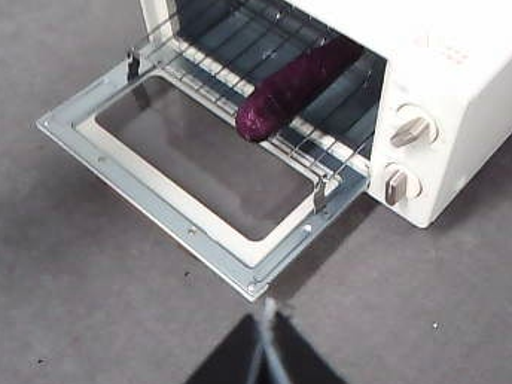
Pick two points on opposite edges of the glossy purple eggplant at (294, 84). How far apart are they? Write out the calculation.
Actual span ≈ 4.1 cm
Endpoints: (281, 69), (311, 103)
Span in pixels = sqrt((311 - 281)^2 + (103 - 69)^2) = 45 px
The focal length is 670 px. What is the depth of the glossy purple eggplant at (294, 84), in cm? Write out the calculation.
Depth = focal length * actual span / span in pixels = 670 * 4.1 / 45 = 61.0 cm
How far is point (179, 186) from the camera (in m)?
0.61
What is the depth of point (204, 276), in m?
0.61
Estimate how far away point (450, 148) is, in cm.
50.4
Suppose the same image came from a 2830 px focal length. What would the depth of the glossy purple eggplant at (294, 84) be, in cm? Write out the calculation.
Depth = focal length * actual span / span in pixels = 2830 * 4.1 / 45 = 257.8 cm
